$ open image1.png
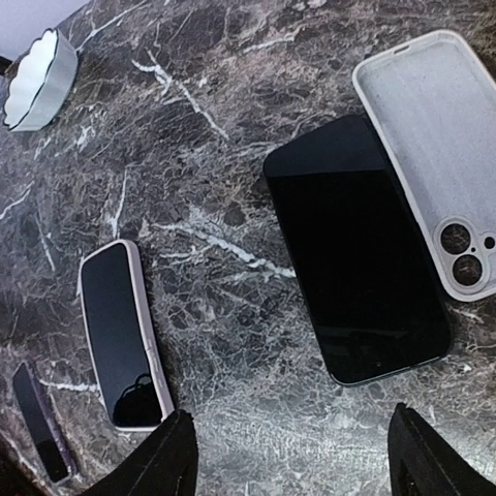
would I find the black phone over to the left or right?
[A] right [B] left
B
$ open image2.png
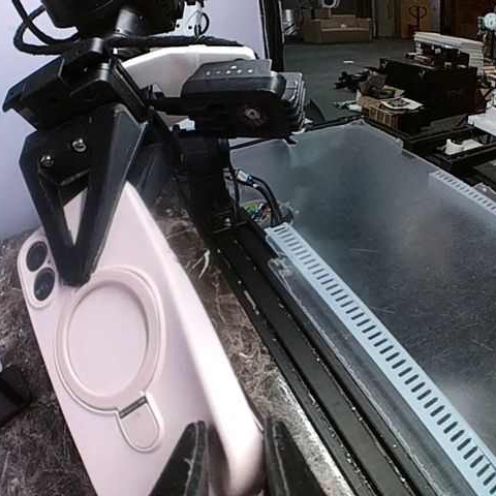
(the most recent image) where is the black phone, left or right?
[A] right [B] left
B
